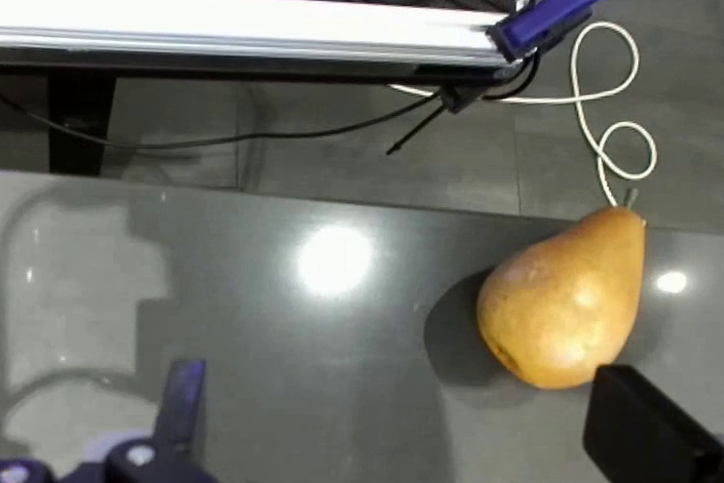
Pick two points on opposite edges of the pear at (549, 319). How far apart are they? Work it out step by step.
Physical size ≈ 7.9 cm
Edge pixels: (490, 351), (644, 269)
Size in pixels = √((644 − 490)² + (351 − 269)²) = 174 px
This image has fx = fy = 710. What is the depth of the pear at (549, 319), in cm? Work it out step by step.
Depth = focal length × physical size ÷ size in pixels = 710 × 7.9 ÷ 174 = 32.2 cm
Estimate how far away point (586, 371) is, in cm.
32.3
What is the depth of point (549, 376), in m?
0.325
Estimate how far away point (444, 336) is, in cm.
35.6
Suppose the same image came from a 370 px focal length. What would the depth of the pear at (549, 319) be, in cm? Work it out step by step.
Depth = focal length × physical size ÷ size in pixels = 370 × 7.9 ÷ 174 = 16.8 cm
